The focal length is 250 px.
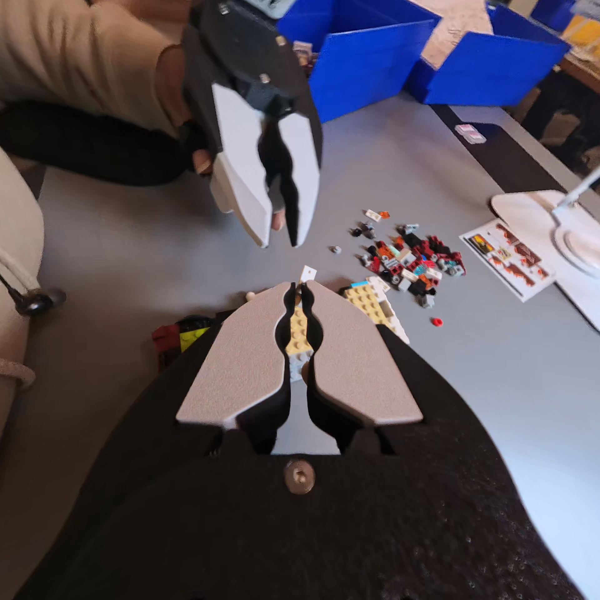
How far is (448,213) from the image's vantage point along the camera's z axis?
321mm

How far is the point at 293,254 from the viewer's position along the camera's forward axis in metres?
0.245

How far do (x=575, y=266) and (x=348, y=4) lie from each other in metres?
0.561

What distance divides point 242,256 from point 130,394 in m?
0.137

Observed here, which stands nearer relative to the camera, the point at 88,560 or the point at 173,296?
the point at 88,560

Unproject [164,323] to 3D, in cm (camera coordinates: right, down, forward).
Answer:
(-10.3, 1.8, 19.1)

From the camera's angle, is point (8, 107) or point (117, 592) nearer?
point (117, 592)

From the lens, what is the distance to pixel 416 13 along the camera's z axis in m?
0.397

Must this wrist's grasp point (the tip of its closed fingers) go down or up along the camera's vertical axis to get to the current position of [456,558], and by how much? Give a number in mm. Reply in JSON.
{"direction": "down", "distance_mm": 49}

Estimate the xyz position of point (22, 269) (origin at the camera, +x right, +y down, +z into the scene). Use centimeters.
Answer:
(-16.6, -1.8, 15.0)

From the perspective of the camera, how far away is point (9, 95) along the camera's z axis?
23.7 cm

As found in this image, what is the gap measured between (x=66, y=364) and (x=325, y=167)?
323 mm

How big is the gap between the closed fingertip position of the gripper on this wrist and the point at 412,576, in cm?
11.8

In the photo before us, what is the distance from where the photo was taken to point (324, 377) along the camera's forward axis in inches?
2.94

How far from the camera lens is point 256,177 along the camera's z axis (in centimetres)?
14.9

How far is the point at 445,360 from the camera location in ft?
0.714

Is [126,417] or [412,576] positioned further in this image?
[126,417]

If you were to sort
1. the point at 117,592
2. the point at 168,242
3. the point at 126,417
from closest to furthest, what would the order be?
the point at 117,592 → the point at 126,417 → the point at 168,242

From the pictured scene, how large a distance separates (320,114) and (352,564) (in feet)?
1.417

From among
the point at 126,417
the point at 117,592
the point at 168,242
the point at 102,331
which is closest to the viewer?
the point at 117,592

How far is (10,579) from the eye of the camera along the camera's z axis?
12.0cm

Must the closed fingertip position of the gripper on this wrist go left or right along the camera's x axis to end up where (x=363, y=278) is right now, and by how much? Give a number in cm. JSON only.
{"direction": "right", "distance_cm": 6.3}

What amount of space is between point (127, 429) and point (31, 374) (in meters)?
0.133

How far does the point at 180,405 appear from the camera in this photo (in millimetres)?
67

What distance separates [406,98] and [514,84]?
233 millimetres

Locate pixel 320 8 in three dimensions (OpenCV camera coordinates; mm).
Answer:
(36, -518, 448)

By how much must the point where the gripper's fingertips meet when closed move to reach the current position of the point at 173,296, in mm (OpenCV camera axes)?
(-101, 6, 59)
